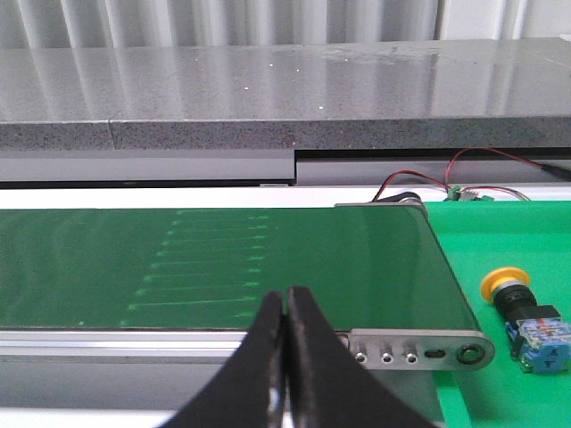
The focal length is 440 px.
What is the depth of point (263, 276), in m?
0.304
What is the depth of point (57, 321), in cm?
27.1
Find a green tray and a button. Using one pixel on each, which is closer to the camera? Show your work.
Green tray: pixel (499, 233), depth: about 45.4 cm
Button: pixel (523, 316), depth: about 31.6 cm
Depths: 31.6 < 45.4
Closer to the camera: button
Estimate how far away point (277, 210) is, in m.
0.381
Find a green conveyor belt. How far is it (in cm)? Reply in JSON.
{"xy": [267, 258], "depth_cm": 32.2}
